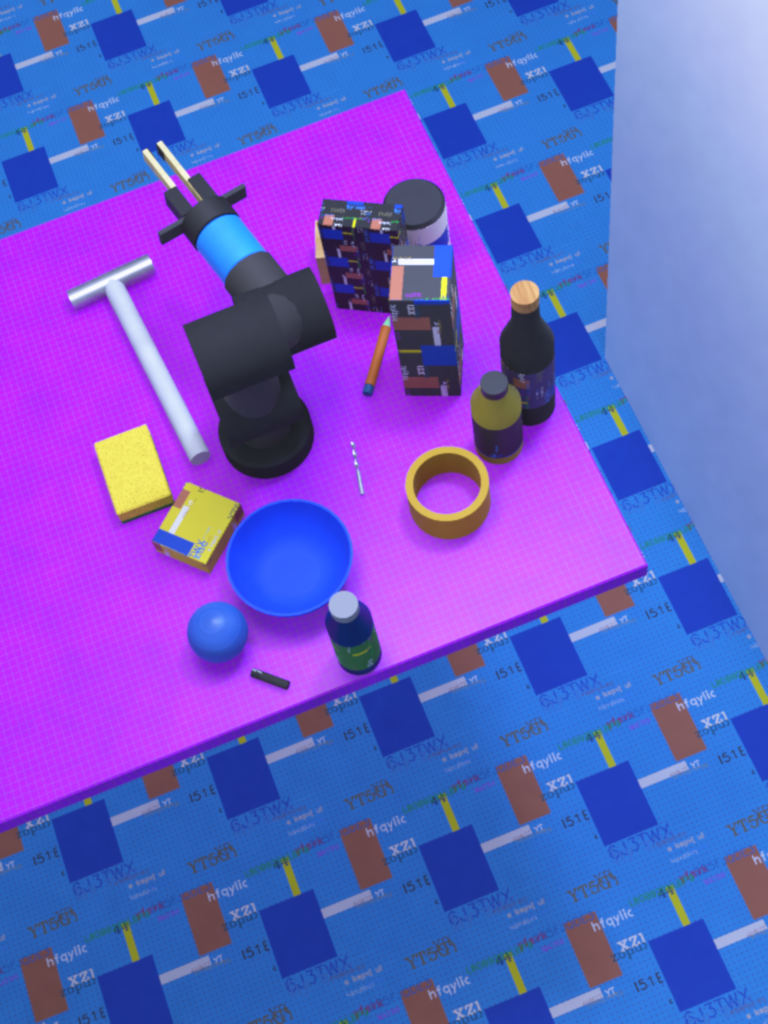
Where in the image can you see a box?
[360, 251]

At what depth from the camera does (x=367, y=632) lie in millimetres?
1664

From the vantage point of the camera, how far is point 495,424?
1.759 metres

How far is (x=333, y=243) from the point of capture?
1.834 metres

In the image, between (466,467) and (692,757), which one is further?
(692,757)

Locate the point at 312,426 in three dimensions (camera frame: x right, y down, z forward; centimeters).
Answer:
(-8.3, -9.9, 187.1)

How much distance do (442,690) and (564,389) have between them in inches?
24.00

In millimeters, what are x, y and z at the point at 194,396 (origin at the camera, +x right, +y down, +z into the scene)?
(-227, -138, 1926)

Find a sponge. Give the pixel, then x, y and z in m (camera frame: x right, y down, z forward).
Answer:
[134, 474], at (-0.287, -0.043, 1.855)

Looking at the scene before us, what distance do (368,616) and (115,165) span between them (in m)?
1.843

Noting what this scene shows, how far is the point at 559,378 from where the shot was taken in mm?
2916

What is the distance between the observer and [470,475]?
1.832m

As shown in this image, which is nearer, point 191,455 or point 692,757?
point 191,455

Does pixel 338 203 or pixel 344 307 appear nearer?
pixel 338 203

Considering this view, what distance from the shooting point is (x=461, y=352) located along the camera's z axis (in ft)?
6.176

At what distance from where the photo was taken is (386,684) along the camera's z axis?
269.3cm

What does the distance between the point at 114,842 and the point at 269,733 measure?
30.6 cm

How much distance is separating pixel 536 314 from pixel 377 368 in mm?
276

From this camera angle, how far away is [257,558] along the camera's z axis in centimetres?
181.0
